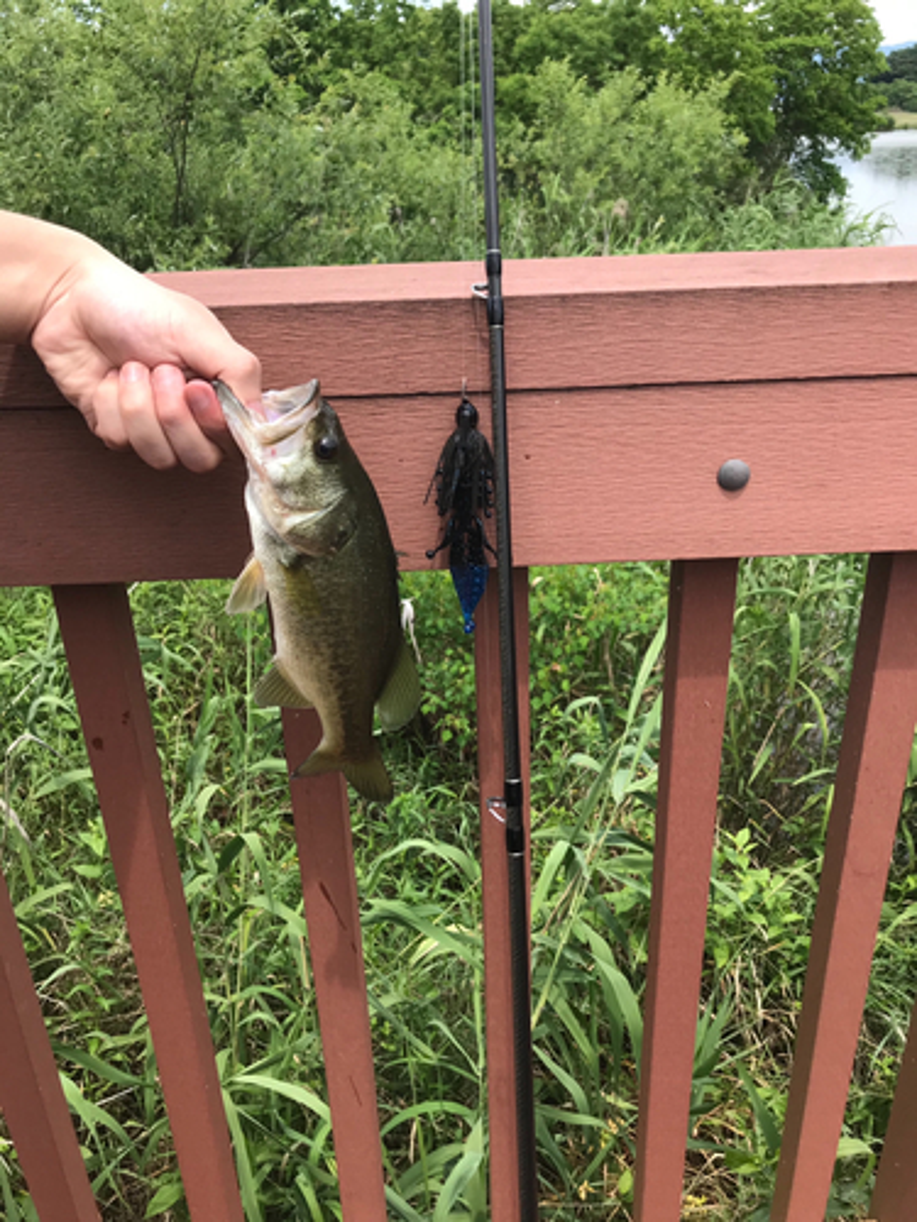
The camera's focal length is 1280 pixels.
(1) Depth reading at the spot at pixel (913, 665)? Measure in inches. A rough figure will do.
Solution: about 30 in
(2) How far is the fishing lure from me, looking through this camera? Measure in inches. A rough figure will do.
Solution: about 27 in
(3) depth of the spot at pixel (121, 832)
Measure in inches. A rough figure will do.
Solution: about 32 in
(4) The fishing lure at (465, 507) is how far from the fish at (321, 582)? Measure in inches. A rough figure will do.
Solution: about 4 in
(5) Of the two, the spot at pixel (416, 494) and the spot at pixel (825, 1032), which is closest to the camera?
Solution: the spot at pixel (416, 494)
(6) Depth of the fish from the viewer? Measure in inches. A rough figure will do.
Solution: about 25 in
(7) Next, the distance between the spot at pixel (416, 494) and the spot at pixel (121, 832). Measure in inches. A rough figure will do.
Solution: about 12 in
